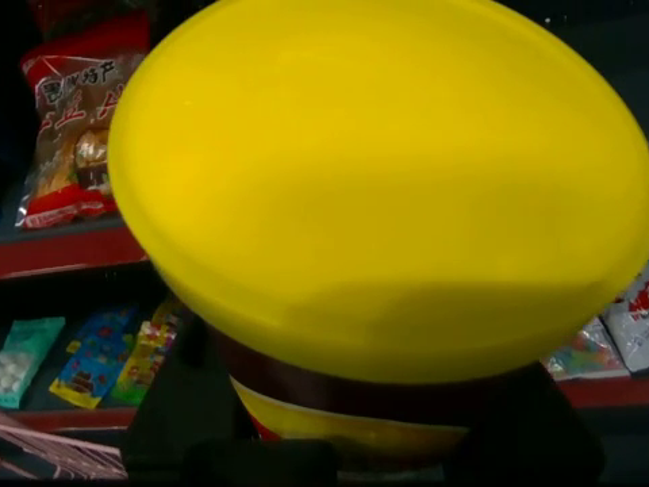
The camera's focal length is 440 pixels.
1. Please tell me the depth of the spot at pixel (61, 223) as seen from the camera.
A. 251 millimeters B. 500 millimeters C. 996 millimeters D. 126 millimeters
B
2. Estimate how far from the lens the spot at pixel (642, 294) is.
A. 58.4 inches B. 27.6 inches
B
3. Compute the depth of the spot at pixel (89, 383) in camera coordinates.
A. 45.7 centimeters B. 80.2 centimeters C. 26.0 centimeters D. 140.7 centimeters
B
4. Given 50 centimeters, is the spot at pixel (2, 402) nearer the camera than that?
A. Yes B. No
B
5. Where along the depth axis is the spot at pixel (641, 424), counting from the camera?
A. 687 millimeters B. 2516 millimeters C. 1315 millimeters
A
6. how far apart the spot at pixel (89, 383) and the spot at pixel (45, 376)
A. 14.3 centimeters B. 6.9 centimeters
A
